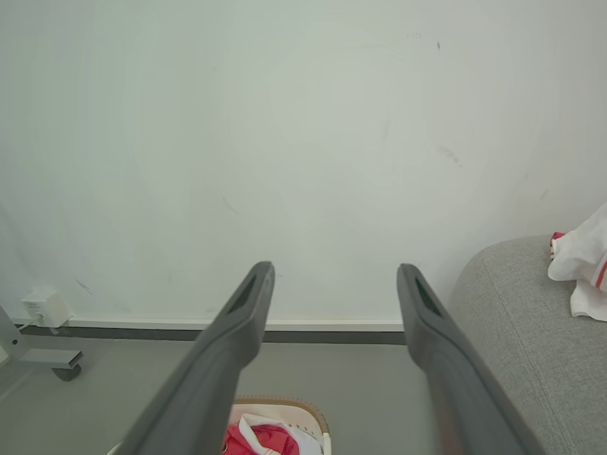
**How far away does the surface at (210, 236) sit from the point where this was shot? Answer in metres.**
0.699 metres

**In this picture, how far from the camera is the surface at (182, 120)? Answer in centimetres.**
60.4 centimetres

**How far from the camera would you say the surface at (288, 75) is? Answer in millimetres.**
529 millimetres

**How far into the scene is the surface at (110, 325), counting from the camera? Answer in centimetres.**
88.8 centimetres

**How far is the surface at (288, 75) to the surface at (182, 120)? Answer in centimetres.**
21.5 centimetres

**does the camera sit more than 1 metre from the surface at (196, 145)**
no

